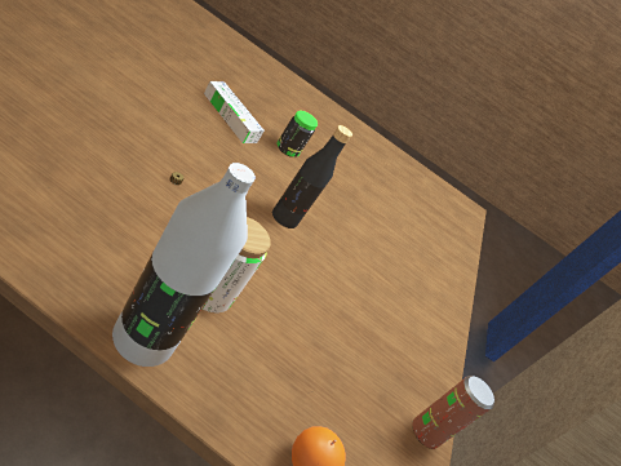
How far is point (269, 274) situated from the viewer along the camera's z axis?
3.152 ft

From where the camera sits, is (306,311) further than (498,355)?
No

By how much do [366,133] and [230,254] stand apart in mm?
1108

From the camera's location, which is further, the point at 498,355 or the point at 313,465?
the point at 498,355

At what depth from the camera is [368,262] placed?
1.15 metres

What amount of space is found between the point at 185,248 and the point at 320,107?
109.3cm

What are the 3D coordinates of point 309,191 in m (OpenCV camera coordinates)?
(-0.003, -0.079, 1.027)

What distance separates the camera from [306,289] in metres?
0.98

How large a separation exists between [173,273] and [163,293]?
0.120 ft

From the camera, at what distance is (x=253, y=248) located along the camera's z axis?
29.74 inches

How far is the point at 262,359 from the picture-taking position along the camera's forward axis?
0.82 metres

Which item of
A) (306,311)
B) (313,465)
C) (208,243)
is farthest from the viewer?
(306,311)

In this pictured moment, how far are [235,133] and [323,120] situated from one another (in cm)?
38.0

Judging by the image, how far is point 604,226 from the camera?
7.293 feet

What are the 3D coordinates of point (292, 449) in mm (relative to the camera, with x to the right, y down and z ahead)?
(-25, 278, 715)

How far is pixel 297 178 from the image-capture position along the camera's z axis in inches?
40.56

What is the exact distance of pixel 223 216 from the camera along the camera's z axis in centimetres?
57.0
